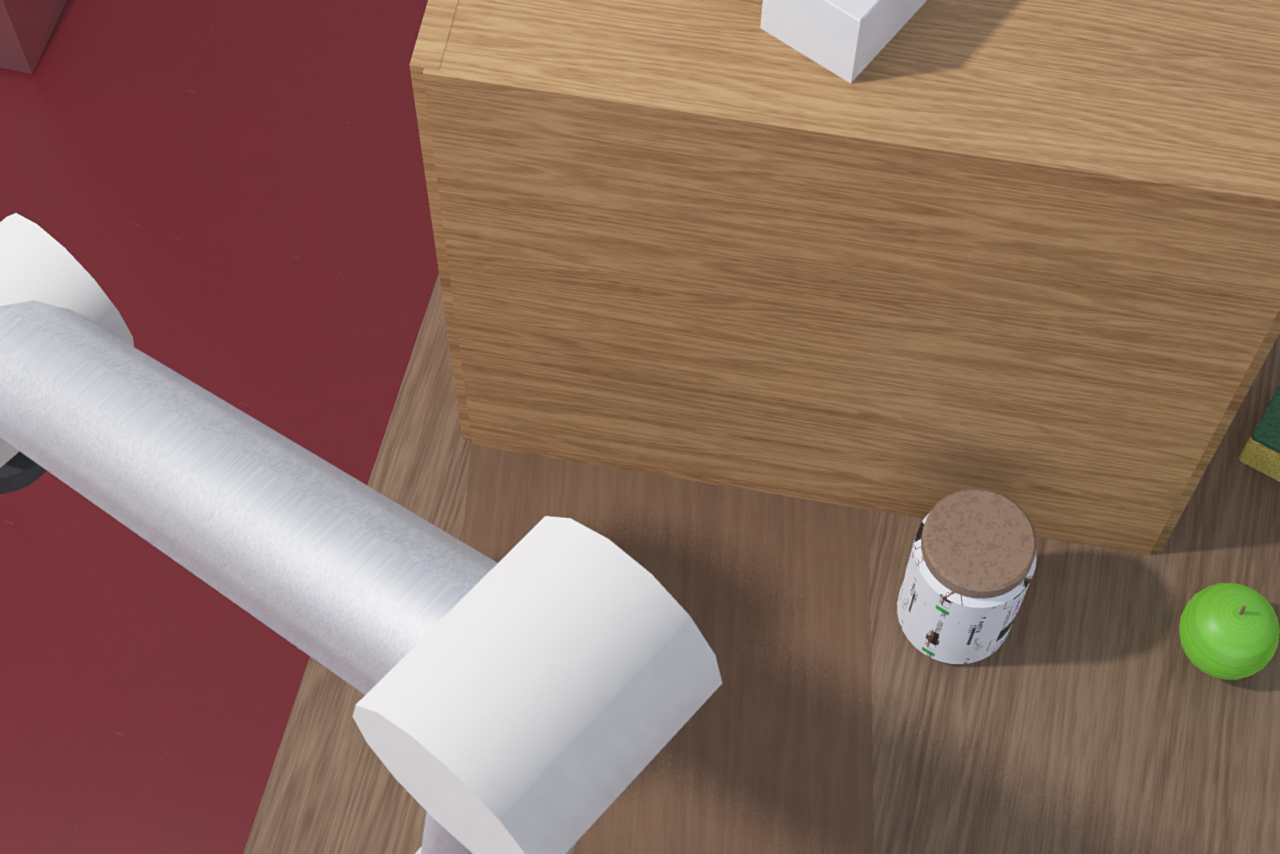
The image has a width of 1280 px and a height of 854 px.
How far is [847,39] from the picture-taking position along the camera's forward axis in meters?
1.08

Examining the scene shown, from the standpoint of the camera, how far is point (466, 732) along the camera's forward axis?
2.282 ft

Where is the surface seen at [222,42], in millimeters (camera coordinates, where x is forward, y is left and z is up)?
(2523, 503, 463)

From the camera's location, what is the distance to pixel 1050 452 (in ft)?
4.40

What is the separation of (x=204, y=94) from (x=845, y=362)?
1.41m

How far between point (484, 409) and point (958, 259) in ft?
1.29

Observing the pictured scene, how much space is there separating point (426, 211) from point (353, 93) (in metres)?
0.19

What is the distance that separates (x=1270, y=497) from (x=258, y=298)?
1258 mm

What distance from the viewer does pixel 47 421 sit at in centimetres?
91.9

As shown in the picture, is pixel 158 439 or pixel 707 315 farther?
pixel 707 315

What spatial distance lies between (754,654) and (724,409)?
0.17 m

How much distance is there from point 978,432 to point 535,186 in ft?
1.13

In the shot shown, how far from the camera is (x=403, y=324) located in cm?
233.8

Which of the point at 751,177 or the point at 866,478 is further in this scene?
the point at 866,478

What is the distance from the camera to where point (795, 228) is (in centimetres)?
117.1

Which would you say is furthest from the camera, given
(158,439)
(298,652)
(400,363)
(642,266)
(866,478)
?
(400,363)

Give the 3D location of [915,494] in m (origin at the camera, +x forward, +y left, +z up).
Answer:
(1.424, -0.187, -0.046)

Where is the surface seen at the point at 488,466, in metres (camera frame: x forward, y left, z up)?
(1.469, 0.106, -0.028)

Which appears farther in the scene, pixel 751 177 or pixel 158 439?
pixel 751 177

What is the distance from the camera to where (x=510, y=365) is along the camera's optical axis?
4.483 feet

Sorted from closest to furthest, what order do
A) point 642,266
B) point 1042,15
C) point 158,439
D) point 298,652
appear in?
point 158,439 → point 1042,15 → point 642,266 → point 298,652

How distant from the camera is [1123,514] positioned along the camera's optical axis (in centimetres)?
139.6

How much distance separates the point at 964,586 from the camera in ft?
4.26
